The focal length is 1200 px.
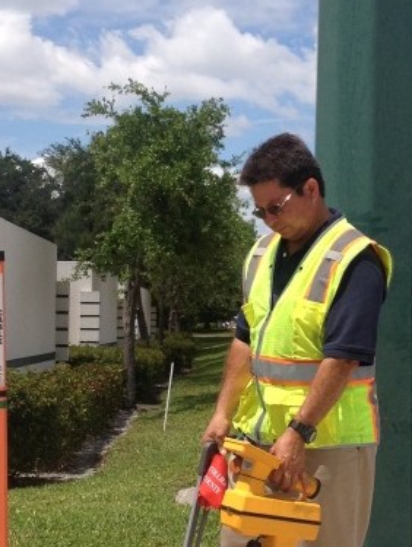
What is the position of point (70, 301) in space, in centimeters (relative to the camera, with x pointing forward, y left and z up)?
(2916, 326, -67)

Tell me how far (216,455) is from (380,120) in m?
1.71

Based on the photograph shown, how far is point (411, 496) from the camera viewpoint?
474 cm

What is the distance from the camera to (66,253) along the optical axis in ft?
150

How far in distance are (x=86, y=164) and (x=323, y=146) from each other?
24.8m

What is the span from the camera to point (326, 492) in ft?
12.2

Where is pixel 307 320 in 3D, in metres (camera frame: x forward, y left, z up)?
(3.67, -0.31, -0.14)

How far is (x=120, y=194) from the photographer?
25378mm

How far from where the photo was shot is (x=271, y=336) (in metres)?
3.76

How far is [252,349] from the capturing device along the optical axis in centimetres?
396

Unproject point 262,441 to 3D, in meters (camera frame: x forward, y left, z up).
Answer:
(3.82, -0.18, -0.54)

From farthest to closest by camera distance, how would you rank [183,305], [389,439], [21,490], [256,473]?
1. [183,305]
2. [21,490]
3. [389,439]
4. [256,473]

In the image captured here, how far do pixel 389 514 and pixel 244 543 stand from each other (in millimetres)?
1073

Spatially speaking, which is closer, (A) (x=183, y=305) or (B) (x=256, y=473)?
(B) (x=256, y=473)

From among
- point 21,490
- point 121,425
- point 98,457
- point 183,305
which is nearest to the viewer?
point 21,490

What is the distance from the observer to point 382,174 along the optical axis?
481 centimetres

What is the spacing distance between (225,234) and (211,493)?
20.8m

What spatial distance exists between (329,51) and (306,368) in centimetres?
179

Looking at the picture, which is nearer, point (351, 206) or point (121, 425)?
point (351, 206)

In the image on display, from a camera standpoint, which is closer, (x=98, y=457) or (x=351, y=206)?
(x=351, y=206)

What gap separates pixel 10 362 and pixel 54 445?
780 cm

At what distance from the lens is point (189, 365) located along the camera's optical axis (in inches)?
1586

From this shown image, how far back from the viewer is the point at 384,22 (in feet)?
15.9
